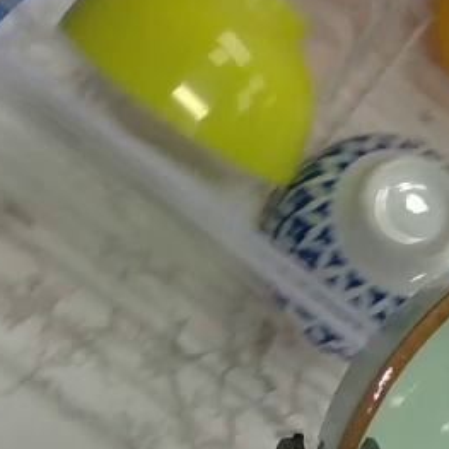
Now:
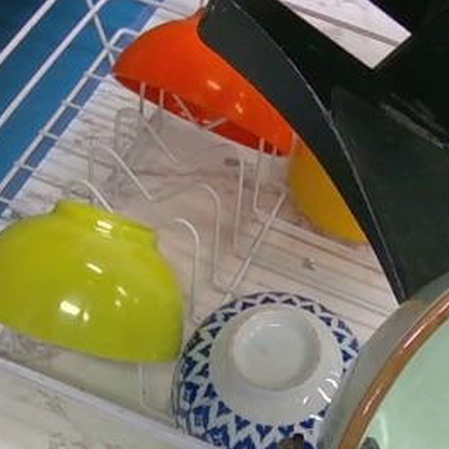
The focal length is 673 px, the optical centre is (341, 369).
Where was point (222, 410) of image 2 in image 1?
[335, 261]
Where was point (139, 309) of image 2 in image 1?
[269, 112]
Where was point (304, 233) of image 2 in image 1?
[432, 78]
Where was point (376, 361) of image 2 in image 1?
moved
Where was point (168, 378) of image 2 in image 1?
[249, 204]
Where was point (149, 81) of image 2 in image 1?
out of view
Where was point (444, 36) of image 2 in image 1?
out of view
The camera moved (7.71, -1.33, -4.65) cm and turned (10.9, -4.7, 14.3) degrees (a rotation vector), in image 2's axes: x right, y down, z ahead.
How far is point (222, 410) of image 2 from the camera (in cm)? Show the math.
In image 1: (335, 261)
Lens distortion: small
Without the rotation = (335, 261) rotated by (-10.9, 4.7, -14.3) degrees = (379, 387)
Disparity in x = 379 - 222 = 157 px
Pixels from centre = 379 - 341 = 38 px
Depth = (focal length * move right - pixels from centre * move ahead) / disparity = (673 * 7.71 - 38 * (-4.65)) / 157 = (5188.83 - (-176.7)) / 157 = 5365.53 / 157 = 34.2 cm
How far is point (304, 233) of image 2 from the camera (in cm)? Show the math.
In image 1: (432, 78)
Lens distortion: small
Without the rotation = (432, 78) rotated by (-10.9, 4.7, -14.3) degrees = (425, 198)
Disparity in x = 425 - 304 = 121 px
Pixels from centre = 425 - 341 = 84 px
Depth = (focal length * move right - pixels from centre * move ahead) / disparity = (673 * 7.71 - 84 * (-4.65)) / 121 = (5188.83 - (-390.6)) / 121 = 5579.43 / 121 = 46.1 cm
